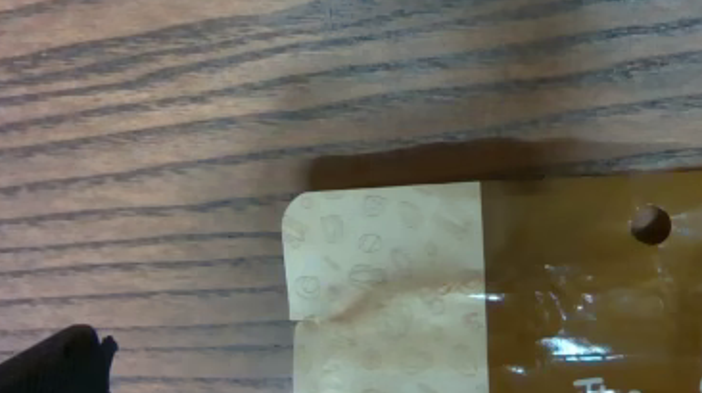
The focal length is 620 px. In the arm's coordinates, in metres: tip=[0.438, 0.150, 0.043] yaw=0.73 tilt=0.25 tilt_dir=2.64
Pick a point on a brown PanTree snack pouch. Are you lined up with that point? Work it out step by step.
Brown PanTree snack pouch: pixel (516, 338)
Going straight down, the gripper lands at: (450, 278)
Error right in the image ~ 0.013 m
Error up in the image ~ -0.010 m
Image right, in the arm's axes = (cos(yaw), sin(yaw)) = (cos(0.73), sin(0.73)) = (0.745, 0.667)
Image up, in the arm's axes = (-sin(yaw), cos(yaw)) = (-0.667, 0.745)
Move = error right * image right + error up * image up = 0.013 * (0.745, 0.667) + (-0.010) * (-0.667, 0.745) = (0.016, 0.001) m
Goal = tip + move = (0.438, 0.150) + (0.016, 0.001) = (0.454, 0.151) m
Distance to move = sqrt(0.016**2 + 0.001**2) = 0.016 m
Lined up (within 0.02 m)? 0.016 < 0.02, so yes
